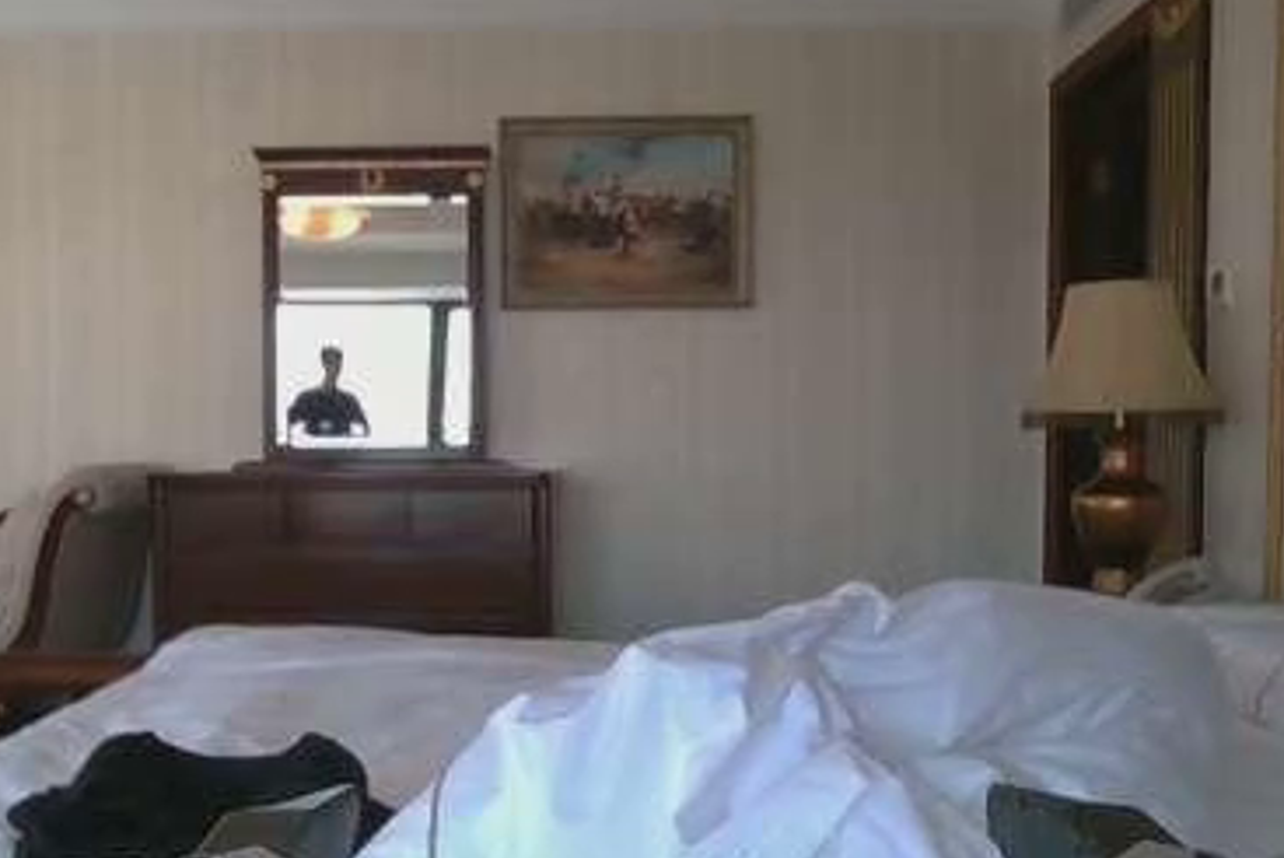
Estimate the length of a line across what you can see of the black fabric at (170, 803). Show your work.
Physical size ~ 27.4 cm
Edges: (18, 836), (357, 763)
Size in the image = sqrt((357 - 18)**2 + (836 - 763)**2) = 347 px
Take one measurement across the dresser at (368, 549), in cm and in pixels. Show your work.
Physical size ~ 112.3 cm
Edges: (155, 549), (547, 549)
Size in the image = 547 - 155 = 392 px
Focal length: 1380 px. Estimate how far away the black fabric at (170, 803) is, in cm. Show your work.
Distance = focal length * physical size / size in the image = 1380 * 27.4 / 347 = 109.0 cm
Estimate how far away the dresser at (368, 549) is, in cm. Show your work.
Distance = focal length * physical size / size in the image = 1380 * 112.3 / 392 = 395.3 cm
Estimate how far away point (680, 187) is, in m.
4.346
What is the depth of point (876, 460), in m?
4.384
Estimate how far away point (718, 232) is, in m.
4.351
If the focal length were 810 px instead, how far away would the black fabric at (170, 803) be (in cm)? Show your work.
Distance = focal length * physical size / size in the image = 810 * 27.4 / 347 = 64.0 cm
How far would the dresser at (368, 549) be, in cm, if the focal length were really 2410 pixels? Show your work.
Distance = focal length * physical size / size in the image = 2410 * 112.3 / 392 = 690.4 cm
